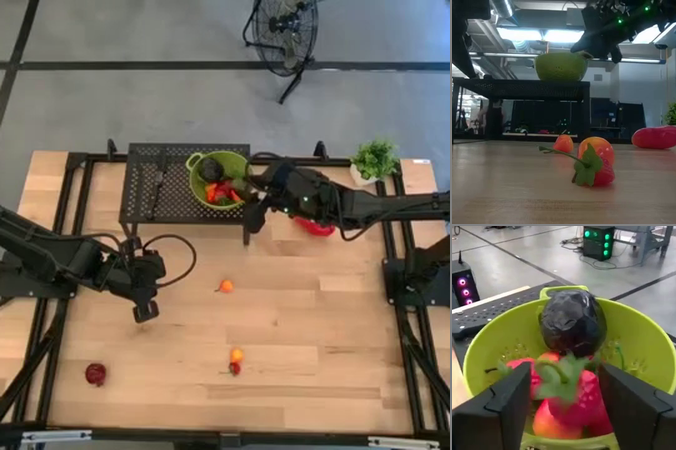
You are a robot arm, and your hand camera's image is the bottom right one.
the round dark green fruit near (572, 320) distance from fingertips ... 0.06 m
